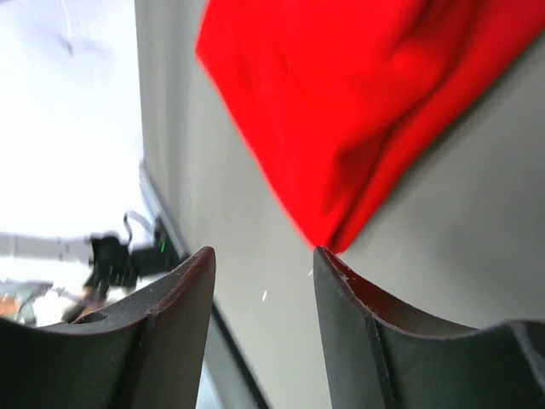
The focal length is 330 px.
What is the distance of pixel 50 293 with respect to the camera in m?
0.848

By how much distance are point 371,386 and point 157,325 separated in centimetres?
4.6

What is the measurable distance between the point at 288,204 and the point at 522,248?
118 millimetres

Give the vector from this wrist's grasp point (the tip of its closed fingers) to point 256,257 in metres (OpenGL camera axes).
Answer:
(-0.011, -0.027, -0.163)

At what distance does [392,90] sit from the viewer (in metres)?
0.128

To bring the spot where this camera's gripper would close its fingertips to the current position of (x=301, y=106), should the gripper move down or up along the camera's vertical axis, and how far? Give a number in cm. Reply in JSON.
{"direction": "up", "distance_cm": 7.4}

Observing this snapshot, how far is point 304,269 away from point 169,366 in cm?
17.1

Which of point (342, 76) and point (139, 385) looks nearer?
point (139, 385)

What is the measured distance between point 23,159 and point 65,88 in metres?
0.184

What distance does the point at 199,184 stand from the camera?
42.6 centimetres

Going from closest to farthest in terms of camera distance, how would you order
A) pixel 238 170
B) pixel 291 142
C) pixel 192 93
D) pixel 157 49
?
pixel 291 142 → pixel 238 170 → pixel 192 93 → pixel 157 49

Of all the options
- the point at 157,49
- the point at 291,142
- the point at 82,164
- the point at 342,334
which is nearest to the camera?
the point at 342,334

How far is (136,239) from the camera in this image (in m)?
0.654

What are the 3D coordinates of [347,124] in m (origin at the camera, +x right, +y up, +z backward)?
(0.033, 0.036, -0.145)

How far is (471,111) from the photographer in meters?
0.123

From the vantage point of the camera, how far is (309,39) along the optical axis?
0.171 metres

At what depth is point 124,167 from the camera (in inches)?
32.16

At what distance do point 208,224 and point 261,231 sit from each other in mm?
151

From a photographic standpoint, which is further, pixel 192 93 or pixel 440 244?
pixel 192 93

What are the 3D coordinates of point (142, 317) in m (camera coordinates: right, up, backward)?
(-0.028, -0.024, -0.072)

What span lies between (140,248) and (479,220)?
560 millimetres

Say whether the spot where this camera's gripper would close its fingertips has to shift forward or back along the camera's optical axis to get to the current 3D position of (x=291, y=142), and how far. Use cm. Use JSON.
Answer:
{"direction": "forward", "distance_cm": 3.7}

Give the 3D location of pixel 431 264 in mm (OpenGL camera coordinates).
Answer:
(71, -26, -149)

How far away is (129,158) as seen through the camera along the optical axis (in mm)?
808

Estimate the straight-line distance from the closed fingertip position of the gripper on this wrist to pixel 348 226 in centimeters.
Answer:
5.2

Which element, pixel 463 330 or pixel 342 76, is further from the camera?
pixel 342 76

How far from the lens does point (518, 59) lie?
10.8 centimetres
